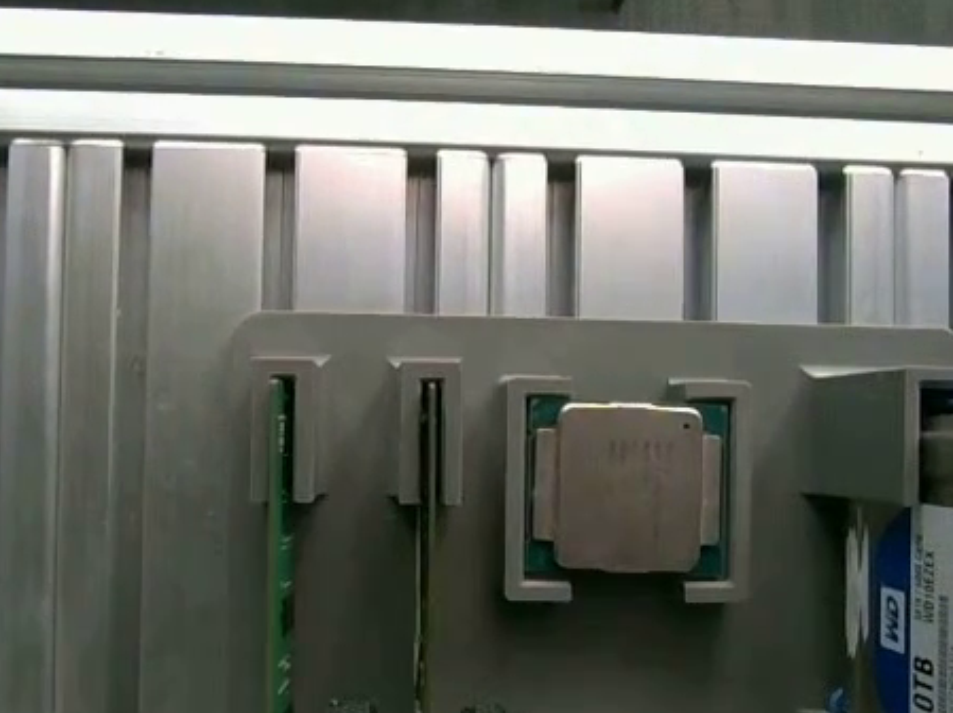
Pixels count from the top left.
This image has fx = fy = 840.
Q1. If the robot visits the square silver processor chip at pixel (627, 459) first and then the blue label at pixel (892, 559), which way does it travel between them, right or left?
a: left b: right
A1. b: right

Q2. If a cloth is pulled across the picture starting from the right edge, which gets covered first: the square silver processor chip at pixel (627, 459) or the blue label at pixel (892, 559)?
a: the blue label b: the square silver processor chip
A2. a: the blue label

